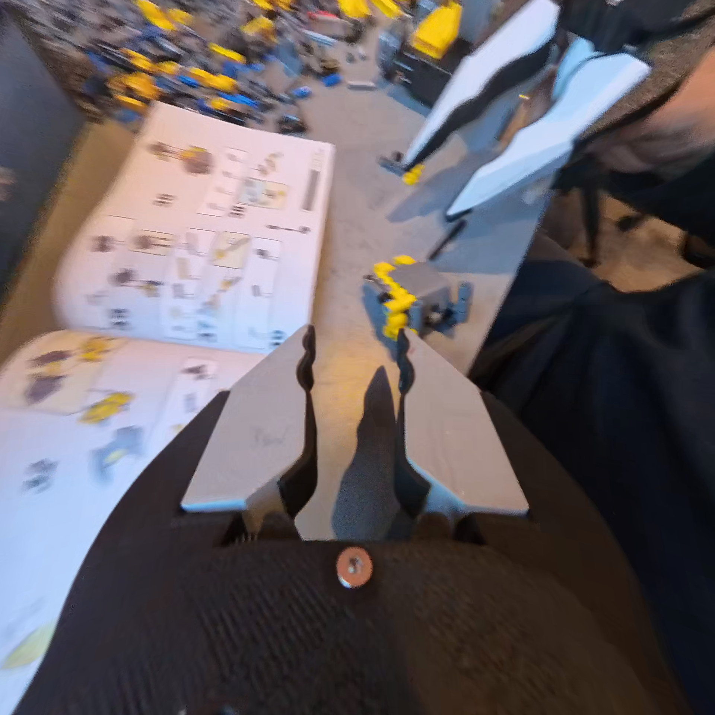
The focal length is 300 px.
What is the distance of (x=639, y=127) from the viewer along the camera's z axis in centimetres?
17.1

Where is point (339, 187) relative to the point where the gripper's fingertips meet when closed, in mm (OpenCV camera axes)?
(-13, -112, 71)

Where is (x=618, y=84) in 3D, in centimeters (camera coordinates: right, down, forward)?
(12.3, -12.8, 14.1)

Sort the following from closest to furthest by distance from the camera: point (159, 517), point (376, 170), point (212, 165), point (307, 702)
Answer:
point (307, 702)
point (159, 517)
point (212, 165)
point (376, 170)

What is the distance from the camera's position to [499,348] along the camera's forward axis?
0.916 feet

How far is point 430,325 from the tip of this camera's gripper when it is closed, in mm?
53

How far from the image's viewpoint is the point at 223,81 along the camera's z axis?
234 mm

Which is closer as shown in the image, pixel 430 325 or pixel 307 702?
pixel 307 702

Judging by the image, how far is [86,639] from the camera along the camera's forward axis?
0.148ft

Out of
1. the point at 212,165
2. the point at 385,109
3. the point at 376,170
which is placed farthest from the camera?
the point at 385,109

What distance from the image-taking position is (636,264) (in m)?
1.182

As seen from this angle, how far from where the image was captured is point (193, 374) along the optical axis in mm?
151

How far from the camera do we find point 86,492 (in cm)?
12.6

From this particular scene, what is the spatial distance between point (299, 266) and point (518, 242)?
0.551 ft

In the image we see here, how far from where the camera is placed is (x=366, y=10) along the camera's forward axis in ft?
0.966

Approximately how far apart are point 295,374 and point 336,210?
0.160 meters

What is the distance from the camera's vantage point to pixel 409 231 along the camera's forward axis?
0.218 meters

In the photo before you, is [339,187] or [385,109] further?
[385,109]

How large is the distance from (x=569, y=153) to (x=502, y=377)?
0.504 feet

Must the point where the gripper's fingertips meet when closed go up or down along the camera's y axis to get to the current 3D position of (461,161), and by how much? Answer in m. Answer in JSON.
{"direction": "up", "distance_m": 0.149}

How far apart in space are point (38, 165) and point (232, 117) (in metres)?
0.126

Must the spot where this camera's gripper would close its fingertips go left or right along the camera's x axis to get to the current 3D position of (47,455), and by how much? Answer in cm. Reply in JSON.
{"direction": "left", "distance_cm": 13.1}

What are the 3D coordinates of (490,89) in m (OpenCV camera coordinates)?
(0.076, -0.152, 0.171)

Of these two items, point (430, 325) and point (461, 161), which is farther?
point (461, 161)

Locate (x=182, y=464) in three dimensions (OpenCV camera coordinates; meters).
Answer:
(-0.041, 0.025, 0.071)

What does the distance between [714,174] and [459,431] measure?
28.5 centimetres

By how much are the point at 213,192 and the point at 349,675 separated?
23.9cm
